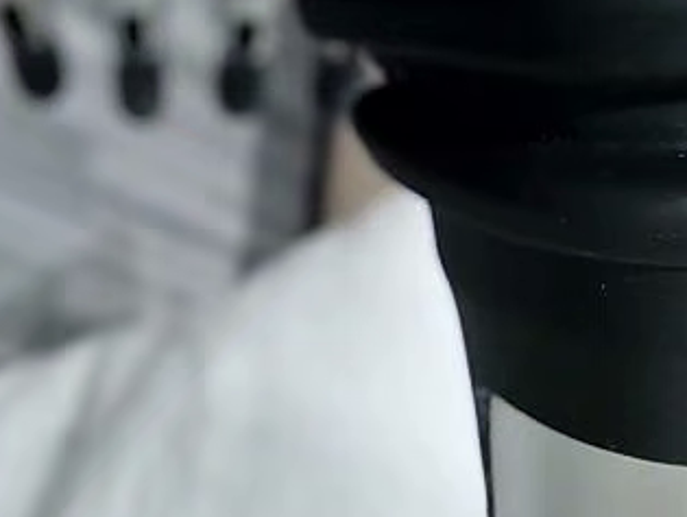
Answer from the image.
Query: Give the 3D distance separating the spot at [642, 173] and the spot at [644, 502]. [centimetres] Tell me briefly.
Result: roughly 4.4 cm
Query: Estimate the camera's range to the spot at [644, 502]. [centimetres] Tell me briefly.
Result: Estimated at 9.1 cm.
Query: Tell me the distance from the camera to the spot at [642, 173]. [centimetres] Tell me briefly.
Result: I'd estimate 6.8 cm.
